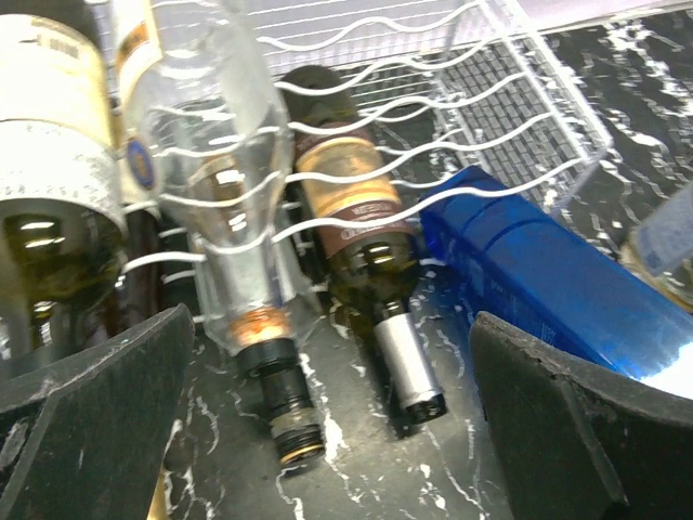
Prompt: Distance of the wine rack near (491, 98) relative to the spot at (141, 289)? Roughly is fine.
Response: Roughly 0.40 m.

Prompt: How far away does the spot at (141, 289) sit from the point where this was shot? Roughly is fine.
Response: About 0.31 m.

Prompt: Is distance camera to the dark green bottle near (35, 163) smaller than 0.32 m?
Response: yes

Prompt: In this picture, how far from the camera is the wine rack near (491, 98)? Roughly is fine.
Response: About 0.50 m.

